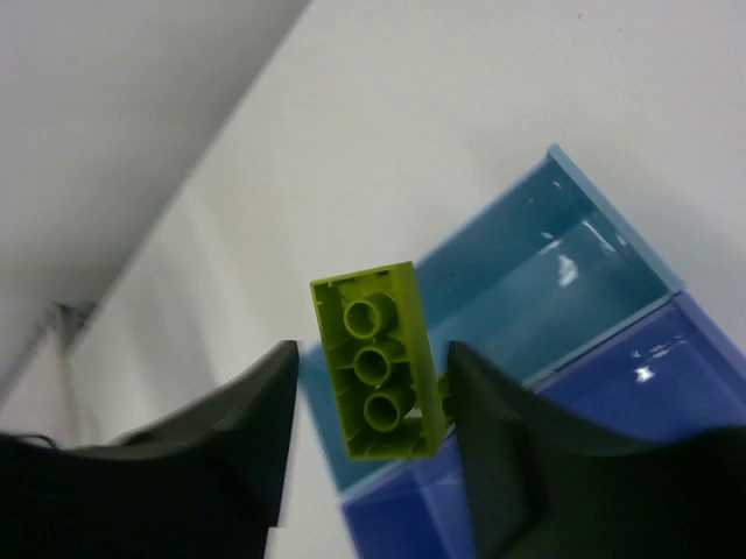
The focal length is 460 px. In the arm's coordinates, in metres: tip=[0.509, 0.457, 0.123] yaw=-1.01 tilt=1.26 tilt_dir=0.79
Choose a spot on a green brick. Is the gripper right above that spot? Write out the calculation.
Green brick: at (368, 311)
Where the gripper would land: (372, 351)
Gap right in the image ≈ 0.008 m
Gap up in the image ≈ 0.009 m
Image right, in the arm's axes = (cos(yaw), sin(yaw)) = (cos(-1.01), sin(-1.01)) = (0.532, -0.847)
Image up, in the arm's axes = (-sin(yaw), cos(yaw)) = (0.847, 0.532)
Move = gap right * image right + gap up * image up = 0.008 * (0.532, -0.847) + 0.009 * (0.847, 0.532) = (0.012, -0.002) m
Goal = tip + move = (0.509, 0.457) + (0.012, -0.002) = (0.521, 0.455) m
Distance to move = sqrt(0.012^2 + (-0.002)^2) = 0.012 m
Lined up (within 0.02 m)? 0.012 < 0.02, so yes
